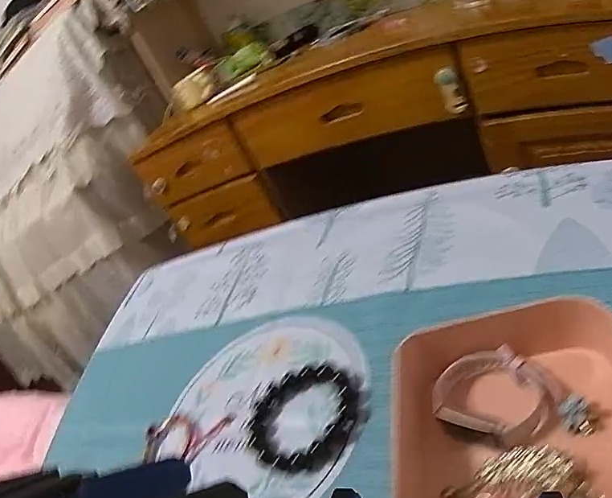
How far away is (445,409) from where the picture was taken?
0.844 ft

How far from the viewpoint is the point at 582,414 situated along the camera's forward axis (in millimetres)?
219

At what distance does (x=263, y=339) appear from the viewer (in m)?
0.440

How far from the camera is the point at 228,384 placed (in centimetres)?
41.7

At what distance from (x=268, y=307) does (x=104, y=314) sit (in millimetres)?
1278

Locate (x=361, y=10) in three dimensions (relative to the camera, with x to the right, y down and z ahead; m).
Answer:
(0.110, -0.717, 1.345)

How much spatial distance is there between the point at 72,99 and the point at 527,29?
1.161 meters

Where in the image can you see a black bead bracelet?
[305,424]

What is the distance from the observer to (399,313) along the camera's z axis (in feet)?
1.234

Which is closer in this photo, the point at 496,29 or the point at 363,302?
the point at 363,302

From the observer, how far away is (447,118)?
0.892 m

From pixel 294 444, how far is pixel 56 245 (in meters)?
1.347

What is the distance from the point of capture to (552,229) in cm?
37.0

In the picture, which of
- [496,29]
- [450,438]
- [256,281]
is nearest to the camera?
[450,438]

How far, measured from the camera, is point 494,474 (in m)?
0.230

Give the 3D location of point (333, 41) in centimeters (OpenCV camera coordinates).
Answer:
(3.5, -50.7, 113.0)

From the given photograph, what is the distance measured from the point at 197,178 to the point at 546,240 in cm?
97.9

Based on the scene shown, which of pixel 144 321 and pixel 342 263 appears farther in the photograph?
pixel 144 321
